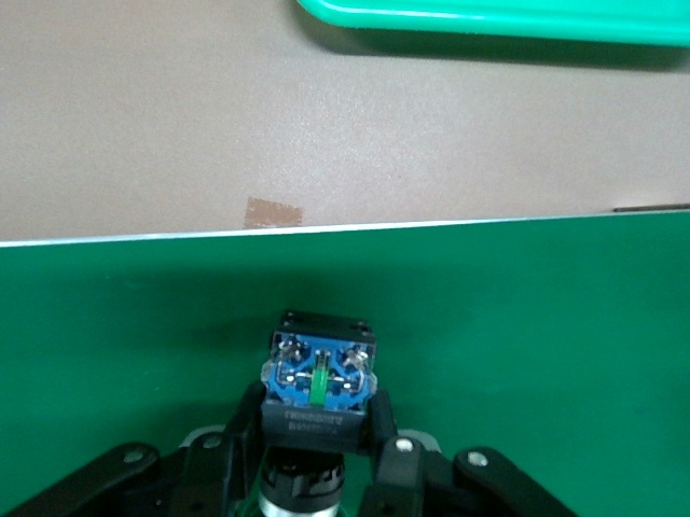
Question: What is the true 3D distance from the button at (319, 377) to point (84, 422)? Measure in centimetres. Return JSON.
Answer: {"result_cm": 9.1}

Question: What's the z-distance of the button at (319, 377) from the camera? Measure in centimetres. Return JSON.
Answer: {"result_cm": 13.7}

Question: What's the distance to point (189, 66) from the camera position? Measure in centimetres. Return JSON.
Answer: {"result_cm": 20.9}

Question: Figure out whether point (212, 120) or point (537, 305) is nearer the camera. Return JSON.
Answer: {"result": "point (537, 305)"}

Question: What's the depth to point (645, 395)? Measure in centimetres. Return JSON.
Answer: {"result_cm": 16.7}

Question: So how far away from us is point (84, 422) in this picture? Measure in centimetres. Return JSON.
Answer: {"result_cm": 15.2}

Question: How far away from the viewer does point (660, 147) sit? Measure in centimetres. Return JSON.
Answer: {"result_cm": 23.0}

